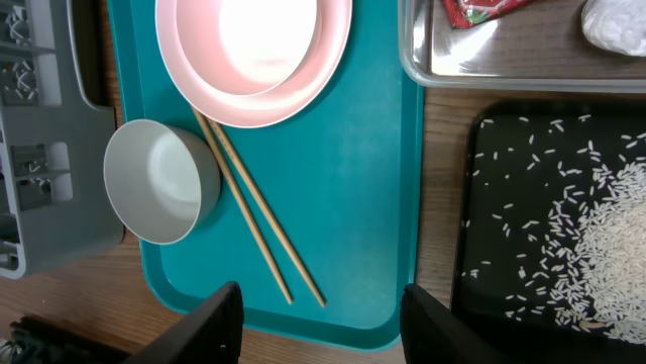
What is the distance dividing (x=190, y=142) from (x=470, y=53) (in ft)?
0.806

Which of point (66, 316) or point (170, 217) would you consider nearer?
point (170, 217)

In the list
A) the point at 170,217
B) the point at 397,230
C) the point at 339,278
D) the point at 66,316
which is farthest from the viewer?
the point at 66,316

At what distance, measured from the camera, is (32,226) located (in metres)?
0.310

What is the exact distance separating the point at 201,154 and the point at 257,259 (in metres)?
0.121

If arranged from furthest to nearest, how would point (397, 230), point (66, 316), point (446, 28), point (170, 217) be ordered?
point (66, 316), point (170, 217), point (397, 230), point (446, 28)

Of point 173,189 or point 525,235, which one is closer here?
point 525,235

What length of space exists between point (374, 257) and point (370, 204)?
1.93 inches

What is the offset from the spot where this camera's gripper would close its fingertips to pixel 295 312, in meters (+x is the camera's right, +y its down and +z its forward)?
(-0.026, 0.101, 0.242)

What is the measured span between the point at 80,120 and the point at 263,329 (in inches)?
11.37

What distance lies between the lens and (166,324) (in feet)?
1.338

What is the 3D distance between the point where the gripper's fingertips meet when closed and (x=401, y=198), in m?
0.197

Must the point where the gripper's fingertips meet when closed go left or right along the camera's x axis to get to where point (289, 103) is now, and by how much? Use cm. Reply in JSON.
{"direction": "left", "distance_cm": 2.7}

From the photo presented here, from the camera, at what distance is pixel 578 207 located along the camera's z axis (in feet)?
0.775

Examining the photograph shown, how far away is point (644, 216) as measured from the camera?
0.221 metres

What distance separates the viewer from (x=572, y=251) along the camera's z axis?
24.3 cm

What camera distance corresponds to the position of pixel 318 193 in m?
0.303

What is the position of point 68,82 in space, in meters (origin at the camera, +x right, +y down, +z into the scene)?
(-0.252, -0.098, 0.324)

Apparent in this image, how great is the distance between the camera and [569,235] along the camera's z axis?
0.241 metres

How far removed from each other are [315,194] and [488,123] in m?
0.154

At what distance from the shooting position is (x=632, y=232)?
0.738 ft

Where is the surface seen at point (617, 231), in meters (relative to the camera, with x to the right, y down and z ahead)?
(0.210, 0.036, 0.229)

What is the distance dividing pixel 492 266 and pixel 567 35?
0.176 m

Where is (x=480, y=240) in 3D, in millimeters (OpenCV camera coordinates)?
(130, 48, 263)

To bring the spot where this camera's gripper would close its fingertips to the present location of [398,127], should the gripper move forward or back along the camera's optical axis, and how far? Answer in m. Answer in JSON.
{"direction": "forward", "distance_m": 0.174}

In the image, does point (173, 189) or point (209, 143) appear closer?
point (209, 143)

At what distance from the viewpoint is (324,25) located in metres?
0.261
